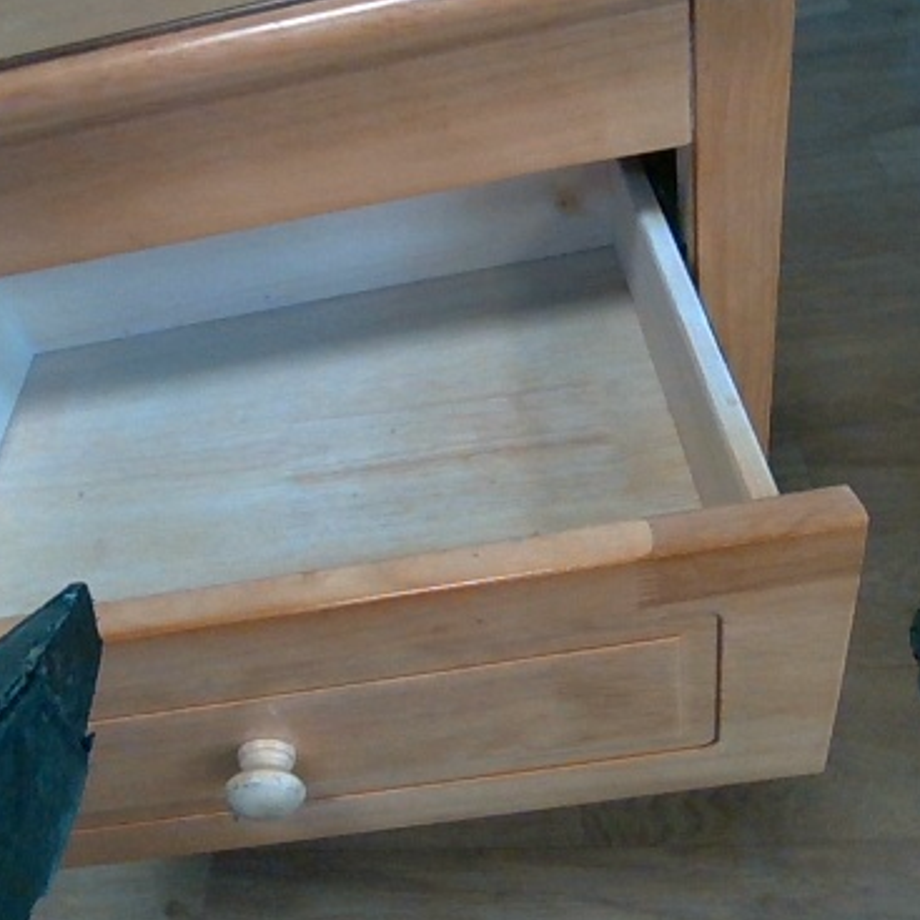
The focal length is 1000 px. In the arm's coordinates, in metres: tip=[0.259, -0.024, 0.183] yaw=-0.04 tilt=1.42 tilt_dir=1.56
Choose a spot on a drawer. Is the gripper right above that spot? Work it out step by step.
Drawer: at (482, 690)
Where the gripper would land: below the picture
Error right in the picture: about -0.026 m
Error up in the picture: about 0.113 m
Picture right, in the arm's axes = (cos(yaw), sin(yaw)) = (cos(-0.04), sin(-0.04)) = (0.999, -0.040)
Picture up, in the arm's axes = (-sin(yaw), cos(yaw)) = (0.040, 0.999)
Move = error right * picture right + error up * picture up = -0.026 * (0.999, -0.040) + 0.113 * (0.040, 0.999) = (-0.021, 0.114) m
Goal = tip + move = (0.259, -0.024) + (-0.021, 0.114) = (0.238, 0.090) m
Distance to move = sqrt((-0.021)^2 + 0.114^2) = 0.116 m
Lined up (within 0.02 m)? 0.116 >= 0.02, so no
